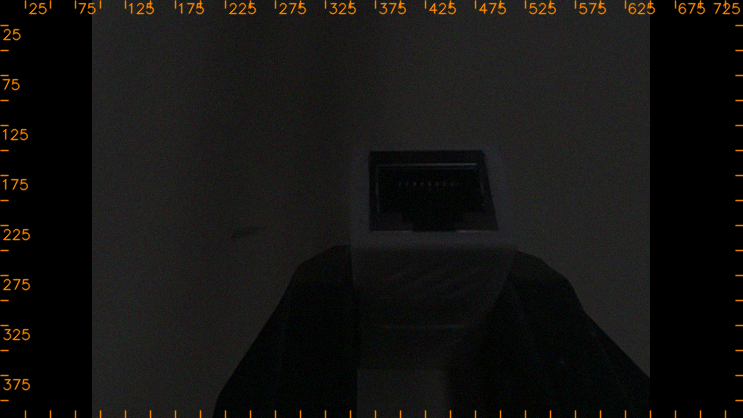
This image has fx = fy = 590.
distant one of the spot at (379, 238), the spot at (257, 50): The spot at (257, 50)
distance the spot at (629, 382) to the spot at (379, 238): 3.2 centimeters
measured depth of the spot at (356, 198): 7.6 centimeters
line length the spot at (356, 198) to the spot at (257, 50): 9.5 centimeters
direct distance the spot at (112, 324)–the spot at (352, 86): 7.7 centimeters
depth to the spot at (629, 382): 6.5 centimeters
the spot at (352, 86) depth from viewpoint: 14.6 centimeters
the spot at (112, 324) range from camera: 10.6 centimeters
